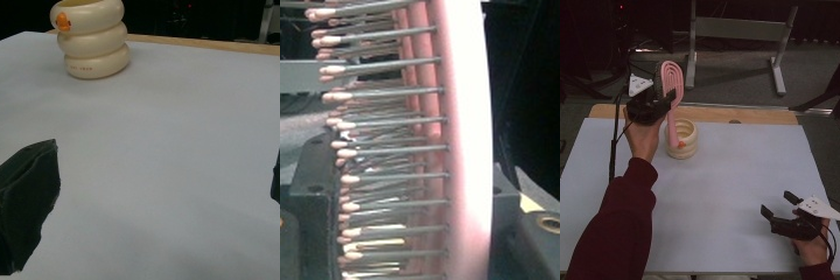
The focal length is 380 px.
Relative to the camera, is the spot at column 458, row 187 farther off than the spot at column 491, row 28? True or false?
False
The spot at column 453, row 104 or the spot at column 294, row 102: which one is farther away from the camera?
The spot at column 294, row 102
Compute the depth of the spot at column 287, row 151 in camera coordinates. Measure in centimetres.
167 cm
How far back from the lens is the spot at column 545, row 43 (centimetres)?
146 cm
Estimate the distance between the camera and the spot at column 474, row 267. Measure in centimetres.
8 cm
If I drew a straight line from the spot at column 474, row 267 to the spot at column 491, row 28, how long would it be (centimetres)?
142 cm
